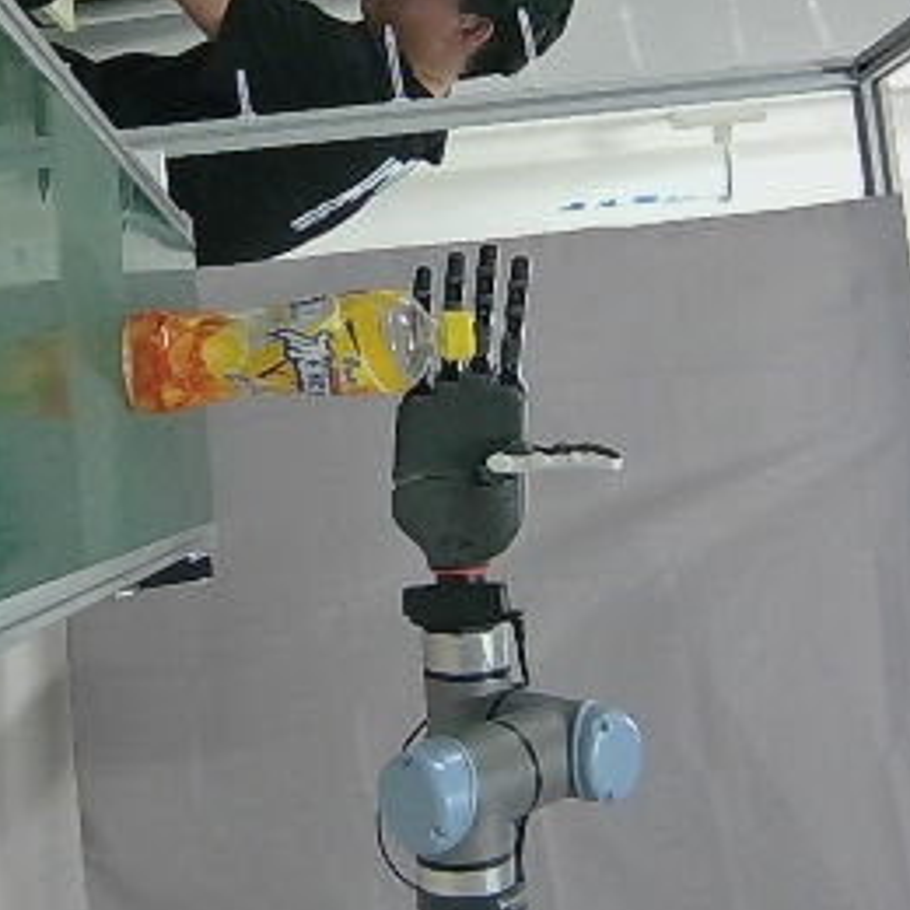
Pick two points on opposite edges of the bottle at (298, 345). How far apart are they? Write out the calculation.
True span ≈ 5.9 cm
Edges: (295, 303), (302, 393)
Span in pixels = sqrt((302 - 295)^2 + (393 - 303)^2) = 90 px
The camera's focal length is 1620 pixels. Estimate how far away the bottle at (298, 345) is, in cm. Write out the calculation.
Depth = focal length * true span / span in pixels = 1620 * 5.9 / 90 = 106.2 cm
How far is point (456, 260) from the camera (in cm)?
134.6
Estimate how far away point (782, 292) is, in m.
1.693
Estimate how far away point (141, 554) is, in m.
1.003
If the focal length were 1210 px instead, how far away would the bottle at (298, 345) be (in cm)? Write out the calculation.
Depth = focal length * true span / span in pixels = 1210 * 5.9 / 90 = 79.3 cm
